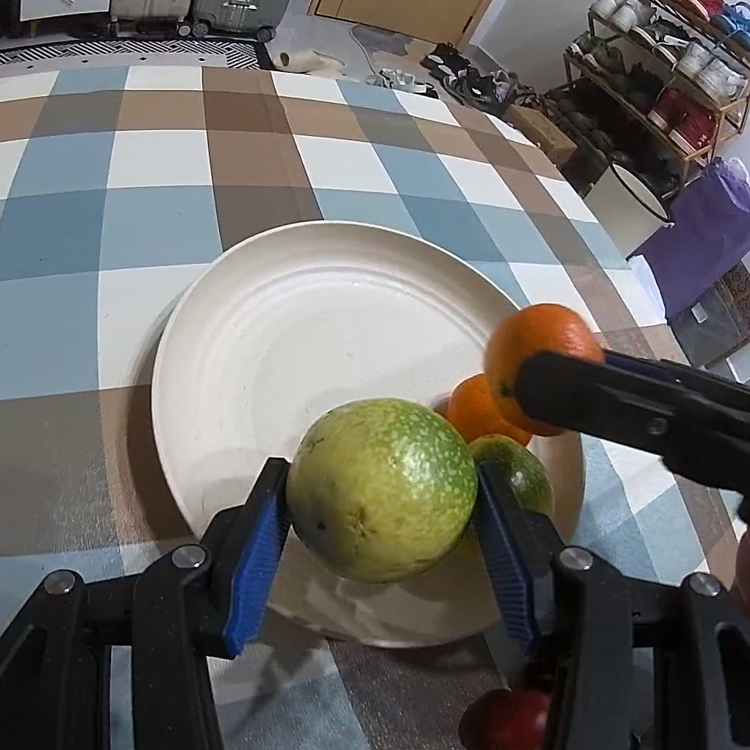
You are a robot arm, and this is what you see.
If this photo were rotated 90 degrees counterclockwise, would the red tomato at (515, 717) end up below or above the large green speckled fruit at (380, 491)? -> above
If the red tomato at (515, 717) must leave the photo by the nearest side, which way does it travel, left or right? -> right
If the photo were rotated 90 degrees clockwise, which would be further left: the large green speckled fruit at (380, 491) or the red tomato at (515, 717)? -> the red tomato
